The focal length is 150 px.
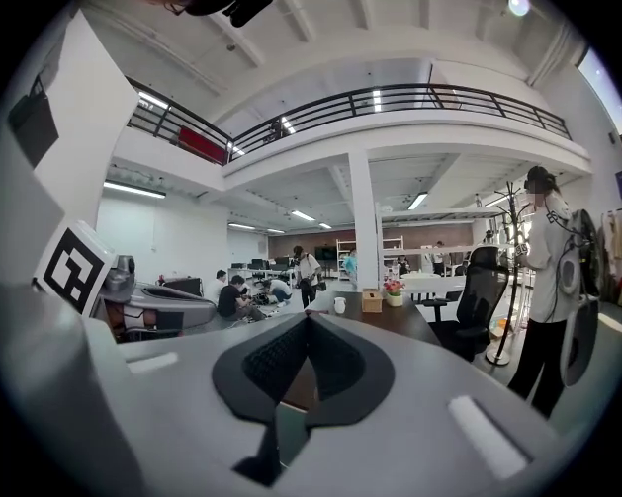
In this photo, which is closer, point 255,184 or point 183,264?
point 255,184

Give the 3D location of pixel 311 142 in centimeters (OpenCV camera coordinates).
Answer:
(0.1, -132.8, 163.1)

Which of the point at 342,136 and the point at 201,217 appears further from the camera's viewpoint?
the point at 201,217

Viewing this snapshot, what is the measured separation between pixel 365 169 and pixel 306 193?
1.972m

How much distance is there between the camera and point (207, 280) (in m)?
3.168

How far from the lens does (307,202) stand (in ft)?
12.530

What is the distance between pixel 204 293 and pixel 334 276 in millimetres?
4312

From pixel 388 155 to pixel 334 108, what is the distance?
1266 mm

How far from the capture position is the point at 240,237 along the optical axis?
17.048 ft

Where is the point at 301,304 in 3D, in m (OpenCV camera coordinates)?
(-0.252, 1.444, 3.689)

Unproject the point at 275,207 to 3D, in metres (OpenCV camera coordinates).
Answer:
(-0.931, -1.085, 3.754)

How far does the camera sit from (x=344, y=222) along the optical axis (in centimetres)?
536.2

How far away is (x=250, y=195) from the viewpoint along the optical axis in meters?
2.966

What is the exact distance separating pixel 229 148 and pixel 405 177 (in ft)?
11.525

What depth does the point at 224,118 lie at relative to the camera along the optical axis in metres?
2.675

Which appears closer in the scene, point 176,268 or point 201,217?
point 176,268

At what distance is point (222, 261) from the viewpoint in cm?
361.1

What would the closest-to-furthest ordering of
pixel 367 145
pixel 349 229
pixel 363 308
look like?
pixel 363 308
pixel 367 145
pixel 349 229

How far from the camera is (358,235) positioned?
1476 millimetres

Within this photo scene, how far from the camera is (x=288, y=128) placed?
2050 mm

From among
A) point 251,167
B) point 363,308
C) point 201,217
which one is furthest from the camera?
point 201,217

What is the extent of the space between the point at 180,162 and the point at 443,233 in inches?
281.60

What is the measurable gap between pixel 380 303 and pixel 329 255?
4.757 meters
